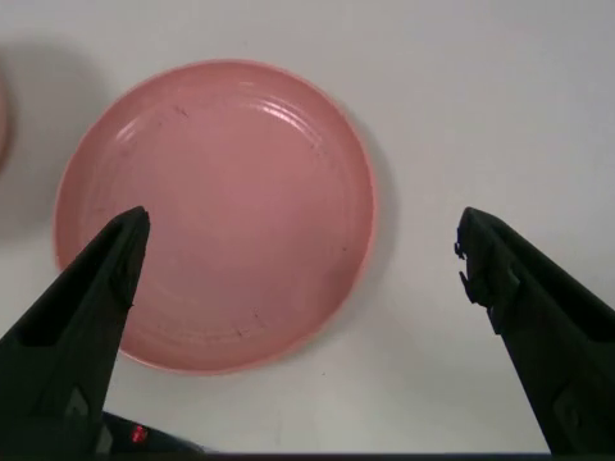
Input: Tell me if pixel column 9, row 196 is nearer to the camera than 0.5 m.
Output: yes
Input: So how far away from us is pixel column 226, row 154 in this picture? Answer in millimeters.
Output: 234 mm
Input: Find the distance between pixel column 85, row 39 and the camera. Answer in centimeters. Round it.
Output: 27 cm
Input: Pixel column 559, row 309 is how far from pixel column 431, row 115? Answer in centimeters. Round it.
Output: 17 cm
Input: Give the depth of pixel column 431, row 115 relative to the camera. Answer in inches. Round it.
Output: 9 in
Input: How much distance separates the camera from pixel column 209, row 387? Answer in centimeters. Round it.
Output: 20 cm
